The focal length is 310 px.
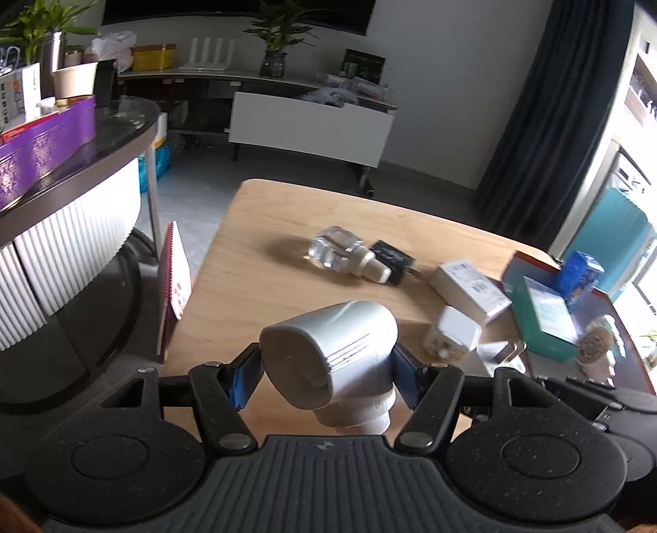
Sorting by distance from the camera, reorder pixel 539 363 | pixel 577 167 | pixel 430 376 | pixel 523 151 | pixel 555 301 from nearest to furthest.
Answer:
1. pixel 430 376
2. pixel 539 363
3. pixel 555 301
4. pixel 577 167
5. pixel 523 151

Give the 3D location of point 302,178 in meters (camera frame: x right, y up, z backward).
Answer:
(-0.111, 0.453, -1.285)

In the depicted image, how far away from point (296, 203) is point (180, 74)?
1.037 m

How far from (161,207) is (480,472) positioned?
3.654 ft

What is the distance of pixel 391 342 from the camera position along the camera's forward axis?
138 mm

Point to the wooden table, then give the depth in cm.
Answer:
[254, 295], 24.6 cm

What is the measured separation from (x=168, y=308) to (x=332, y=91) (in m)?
0.946

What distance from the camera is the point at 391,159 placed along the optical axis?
1.532m

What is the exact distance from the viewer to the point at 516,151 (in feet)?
4.040

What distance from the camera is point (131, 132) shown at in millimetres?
328

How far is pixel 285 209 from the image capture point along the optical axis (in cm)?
35.9

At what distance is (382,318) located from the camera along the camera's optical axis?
14.2 centimetres

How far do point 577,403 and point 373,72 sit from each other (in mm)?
1454

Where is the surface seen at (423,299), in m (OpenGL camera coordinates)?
(0.093, -0.017, -0.294)

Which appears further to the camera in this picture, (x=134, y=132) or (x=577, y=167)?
(x=577, y=167)

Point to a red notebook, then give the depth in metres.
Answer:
(174, 286), 0.541 metres

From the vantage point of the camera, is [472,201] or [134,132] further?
[472,201]

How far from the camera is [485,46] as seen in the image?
103.9 cm

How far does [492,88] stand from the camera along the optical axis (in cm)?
119.3
